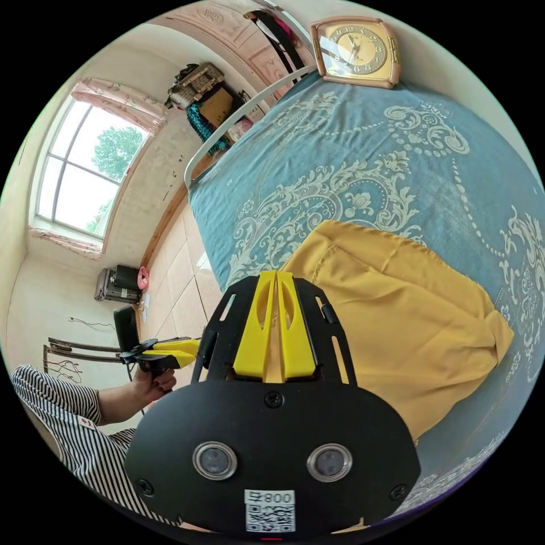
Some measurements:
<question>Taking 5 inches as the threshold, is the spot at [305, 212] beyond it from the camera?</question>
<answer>yes</answer>
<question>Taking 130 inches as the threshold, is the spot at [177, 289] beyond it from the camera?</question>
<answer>no</answer>
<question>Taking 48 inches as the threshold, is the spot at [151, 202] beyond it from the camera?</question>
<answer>yes</answer>
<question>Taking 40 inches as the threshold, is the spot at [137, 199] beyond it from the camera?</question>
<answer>yes</answer>
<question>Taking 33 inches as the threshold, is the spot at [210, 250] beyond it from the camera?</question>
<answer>no</answer>
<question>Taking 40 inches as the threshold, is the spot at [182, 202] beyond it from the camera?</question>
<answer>yes</answer>
